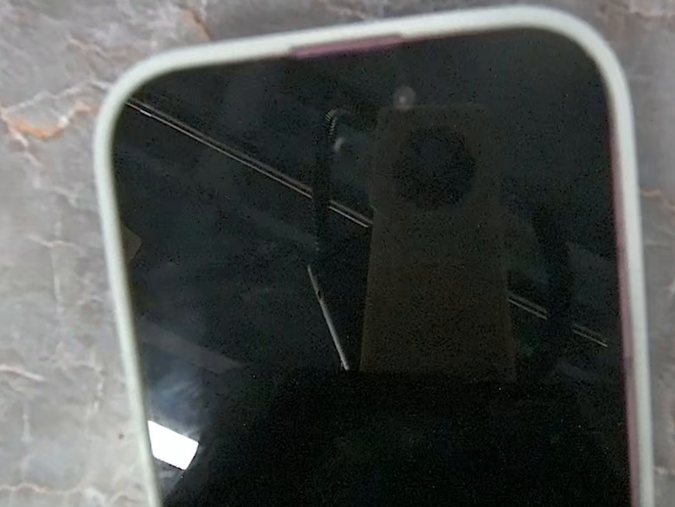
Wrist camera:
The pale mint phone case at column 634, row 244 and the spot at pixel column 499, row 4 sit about 4.0 cm from each other.
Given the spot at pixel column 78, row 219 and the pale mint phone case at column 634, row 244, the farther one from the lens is the spot at pixel column 78, row 219.
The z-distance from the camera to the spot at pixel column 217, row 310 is 9.6 cm.
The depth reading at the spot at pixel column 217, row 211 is 9.4 cm.
